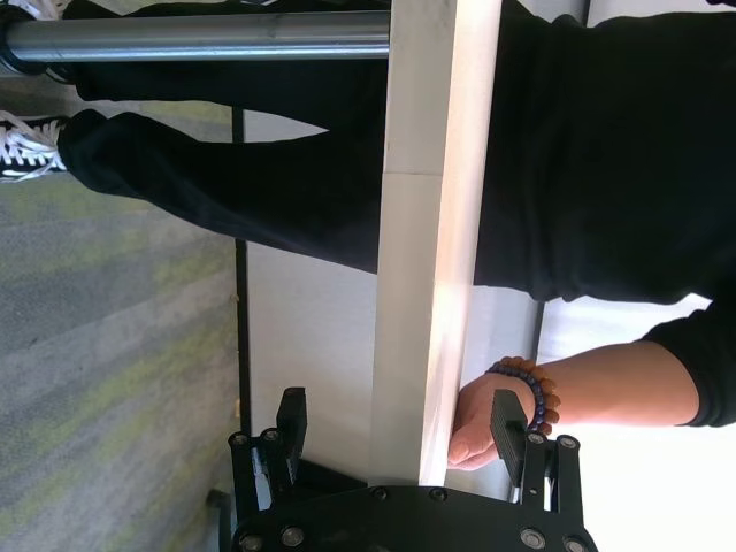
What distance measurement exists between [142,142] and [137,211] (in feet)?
1.355

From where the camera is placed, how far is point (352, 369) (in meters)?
1.511

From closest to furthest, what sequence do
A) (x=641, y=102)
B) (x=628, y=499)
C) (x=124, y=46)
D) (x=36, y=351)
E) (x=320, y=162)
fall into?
(x=124, y=46), (x=641, y=102), (x=320, y=162), (x=36, y=351), (x=628, y=499)

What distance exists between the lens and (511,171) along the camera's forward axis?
516mm

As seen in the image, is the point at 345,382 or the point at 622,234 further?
the point at 345,382

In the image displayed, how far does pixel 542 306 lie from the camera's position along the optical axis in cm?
131.6

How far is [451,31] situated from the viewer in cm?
10.8

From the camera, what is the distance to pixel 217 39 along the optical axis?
0.986 ft

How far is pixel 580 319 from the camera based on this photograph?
1.290 metres

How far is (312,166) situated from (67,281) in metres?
0.603

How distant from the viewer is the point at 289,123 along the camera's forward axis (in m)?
1.367

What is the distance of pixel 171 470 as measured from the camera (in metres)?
1.296

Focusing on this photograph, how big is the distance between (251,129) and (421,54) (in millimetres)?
1405

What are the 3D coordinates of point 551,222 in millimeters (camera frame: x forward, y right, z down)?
(515, 209, -64)

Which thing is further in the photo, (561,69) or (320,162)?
(320,162)

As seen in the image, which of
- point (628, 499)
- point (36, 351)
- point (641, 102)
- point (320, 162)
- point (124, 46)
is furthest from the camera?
point (628, 499)

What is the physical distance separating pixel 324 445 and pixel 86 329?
0.937m

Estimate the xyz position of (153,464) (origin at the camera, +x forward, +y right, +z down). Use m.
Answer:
(1.208, -0.576, 0.498)

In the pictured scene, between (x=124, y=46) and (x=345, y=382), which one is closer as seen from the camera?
(x=124, y=46)

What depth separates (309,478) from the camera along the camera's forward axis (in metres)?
1.611

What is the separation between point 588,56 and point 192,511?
1559 mm

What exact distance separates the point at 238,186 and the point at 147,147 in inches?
6.64

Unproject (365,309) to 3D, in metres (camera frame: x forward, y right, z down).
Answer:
(1.446, -0.009, 0.099)
